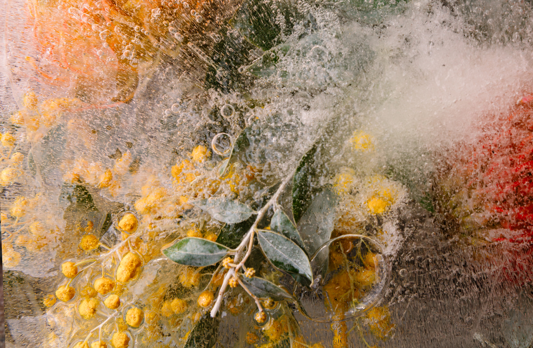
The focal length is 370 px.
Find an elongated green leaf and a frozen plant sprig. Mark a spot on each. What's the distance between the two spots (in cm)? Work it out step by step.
Elongated green leaf: at (304, 183), depth: about 20.4 cm
Frozen plant sprig: at (249, 247), depth: about 19.7 cm
Difference across the image: about 4.6 cm
Depth difference = 20.4 - 19.7 = 0.7 cm
Straight-line distance = sqrt(difference across the image^2 + depth difference^2) = sqrt(4.6^2 + 0.7^2) = 4.7 cm
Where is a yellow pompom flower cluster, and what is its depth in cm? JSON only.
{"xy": [41, 113], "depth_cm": 21.3}
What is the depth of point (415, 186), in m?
0.206
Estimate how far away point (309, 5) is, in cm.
22.3
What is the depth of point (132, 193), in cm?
20.8
